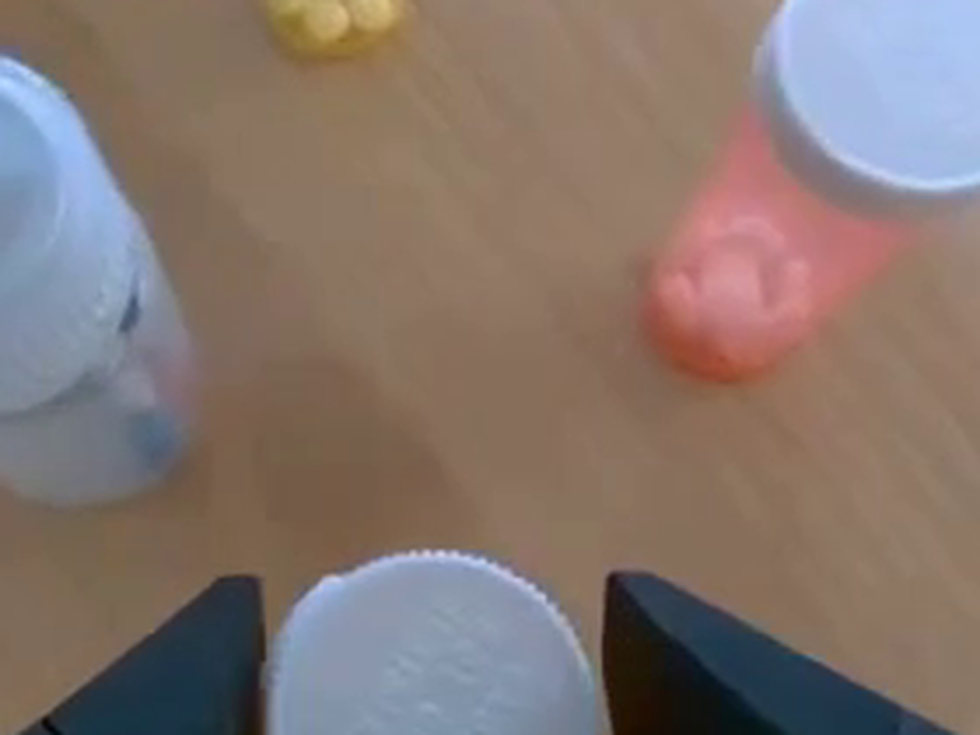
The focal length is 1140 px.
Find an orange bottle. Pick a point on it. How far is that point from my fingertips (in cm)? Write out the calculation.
Where the fingertips would meet: at (451, 617), depth: about 10.9 cm
Orange bottle: at (421, 722), depth: about 8.8 cm
Ahead = object depth - fingertip depth = 8.8 - 10.9 = -2.1 cm
Right of the fingertips: about -0.4 cm
Down from the fingertips: about 0.5 cm
Distance = sqrt(ahead^2 + right^2 + down^2) = sqrt((-2.1)^2 + (-0.4)^2 + 0.5^2) = 2.2 cm
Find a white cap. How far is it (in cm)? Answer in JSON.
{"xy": [848, 145], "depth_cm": 10.1}
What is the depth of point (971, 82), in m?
0.102
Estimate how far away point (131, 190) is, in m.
0.168
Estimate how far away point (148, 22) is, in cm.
17.6
